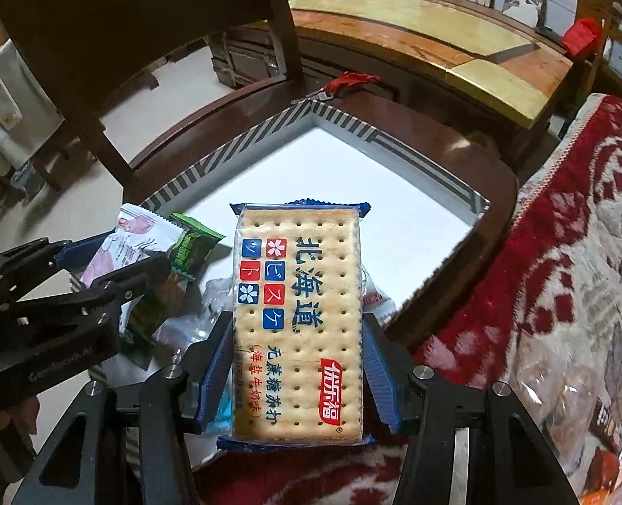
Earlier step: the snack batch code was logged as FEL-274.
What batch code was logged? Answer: The logged batch code was FEL-274.
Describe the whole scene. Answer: A black gripper holds a clear-wrapped pack of crackers in front of a white tray with a striped rim, which sits on a dark wooden chair and holds some wrapped snacks. A red and whitish patterned fabric lies on the right, and a table with a yellow and orange top stands behind the chair.
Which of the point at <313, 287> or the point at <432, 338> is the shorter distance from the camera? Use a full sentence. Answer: Between the point at <432, 338> and the point at <313, 287>, the nearer to the camera turns out to be the point at <313, 287>.
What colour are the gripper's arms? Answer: The gripper's arms are black.
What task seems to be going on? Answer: A gripper is holding a pack of crackers near a tray of wrapped snacks, seemingly to move it in or out of the tray.
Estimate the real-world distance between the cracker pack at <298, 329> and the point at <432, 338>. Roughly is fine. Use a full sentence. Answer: The cracker pack at <298, 329> and the point at <432, 338> are 5 inches apart.
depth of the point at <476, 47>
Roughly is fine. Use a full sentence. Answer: Relative to the camera, the point at <476, 47> sits at a depth of 16 inches.
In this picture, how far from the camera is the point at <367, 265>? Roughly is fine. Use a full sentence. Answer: Relative to the camera, the point at <367, 265> sits at a depth of 8 inches.
